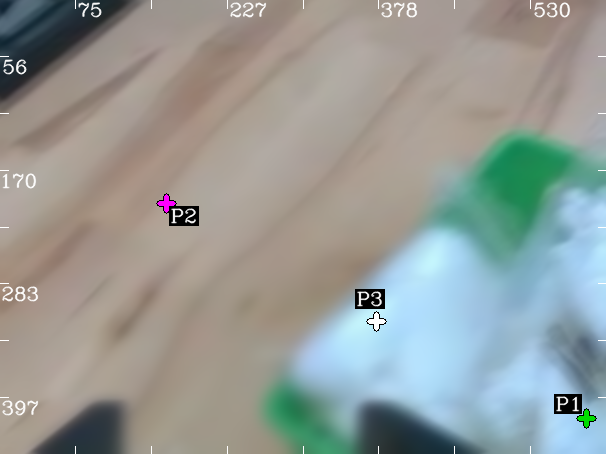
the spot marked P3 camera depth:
22.7cm
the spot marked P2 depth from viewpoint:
37.2cm
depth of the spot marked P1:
21.7cm
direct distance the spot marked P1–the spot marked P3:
5.6cm
